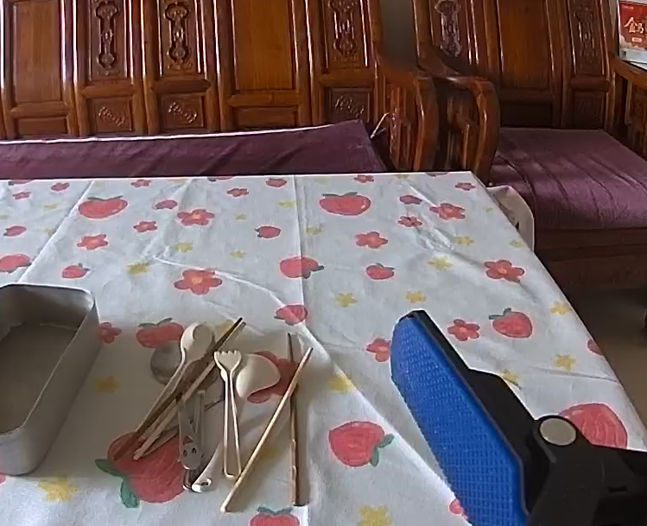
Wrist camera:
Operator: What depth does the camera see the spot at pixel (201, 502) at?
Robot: Around 0.373 meters
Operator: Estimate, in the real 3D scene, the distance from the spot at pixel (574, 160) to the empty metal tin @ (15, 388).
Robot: Around 1.286 meters
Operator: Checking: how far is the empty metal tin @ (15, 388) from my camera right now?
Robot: Around 0.442 meters
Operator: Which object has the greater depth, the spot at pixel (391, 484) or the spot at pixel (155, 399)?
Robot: The spot at pixel (155, 399)
